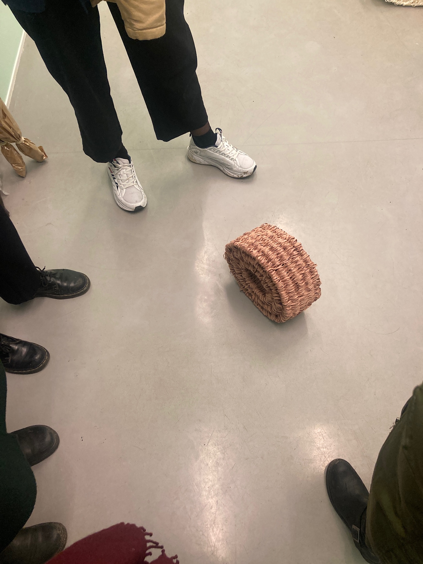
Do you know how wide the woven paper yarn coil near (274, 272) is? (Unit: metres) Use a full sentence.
To fit around the woven paper yarn coil near (274, 272), the fingers should spread 0.24 m.
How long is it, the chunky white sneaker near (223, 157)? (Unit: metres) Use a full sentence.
At its longest, the chunky white sneaker near (223, 157) measures roughly 0.30 m.
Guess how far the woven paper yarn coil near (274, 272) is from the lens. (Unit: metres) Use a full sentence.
Measured from the camera, the woven paper yarn coil near (274, 272) is 1.47 m away.
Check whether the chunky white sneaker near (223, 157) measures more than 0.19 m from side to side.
No
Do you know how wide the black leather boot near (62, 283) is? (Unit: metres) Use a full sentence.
A grasp on the black leather boot near (62, 283) requires a jaw opening of about 0.11 m.
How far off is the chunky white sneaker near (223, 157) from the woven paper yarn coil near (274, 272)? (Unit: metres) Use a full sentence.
From the woven paper yarn coil near (274, 272) to the chunky white sneaker near (223, 157) it is 0.67 m.
